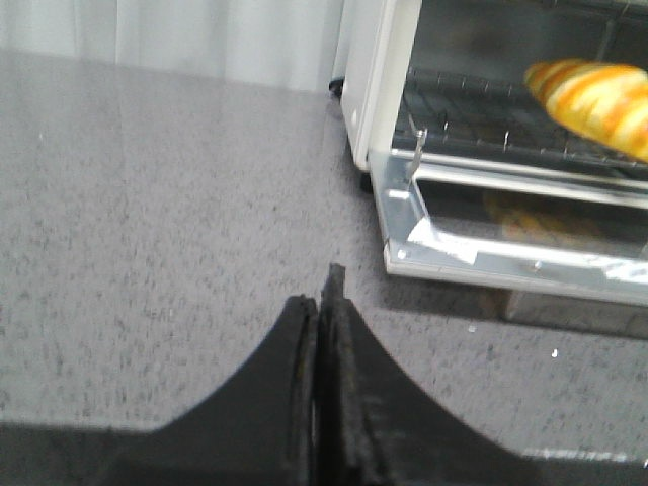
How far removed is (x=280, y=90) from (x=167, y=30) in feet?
0.58

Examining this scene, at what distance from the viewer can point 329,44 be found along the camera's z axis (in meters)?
0.73

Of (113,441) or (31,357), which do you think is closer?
(113,441)

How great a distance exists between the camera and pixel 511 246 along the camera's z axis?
11.58 inches

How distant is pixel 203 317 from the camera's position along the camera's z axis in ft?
0.82

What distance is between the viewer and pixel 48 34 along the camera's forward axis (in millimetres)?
702

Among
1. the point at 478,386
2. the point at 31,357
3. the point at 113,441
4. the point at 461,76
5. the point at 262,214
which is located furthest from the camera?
the point at 461,76

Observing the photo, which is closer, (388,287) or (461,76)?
(388,287)

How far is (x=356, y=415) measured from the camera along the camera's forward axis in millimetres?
71

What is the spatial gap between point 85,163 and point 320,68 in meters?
0.43

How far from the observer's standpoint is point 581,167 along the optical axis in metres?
0.43

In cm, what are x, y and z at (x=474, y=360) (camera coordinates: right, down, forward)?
(7.5, 7.0, 24.9)

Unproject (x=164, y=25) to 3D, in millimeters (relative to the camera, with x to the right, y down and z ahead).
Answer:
(-225, -274, 703)

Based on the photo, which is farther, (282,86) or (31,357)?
(282,86)

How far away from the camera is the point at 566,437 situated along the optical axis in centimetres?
21.3

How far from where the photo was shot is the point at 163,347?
0.743ft

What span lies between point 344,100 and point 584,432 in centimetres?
40.8

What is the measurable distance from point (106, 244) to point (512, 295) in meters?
0.24

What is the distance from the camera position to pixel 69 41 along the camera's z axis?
708mm

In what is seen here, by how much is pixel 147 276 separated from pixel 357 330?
0.661ft

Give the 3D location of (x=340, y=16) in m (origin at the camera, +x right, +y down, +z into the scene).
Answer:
(0.023, -0.291, 0.714)

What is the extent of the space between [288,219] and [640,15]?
413 millimetres

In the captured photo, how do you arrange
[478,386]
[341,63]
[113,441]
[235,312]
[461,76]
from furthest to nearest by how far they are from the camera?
[341,63] > [461,76] > [235,312] > [478,386] > [113,441]
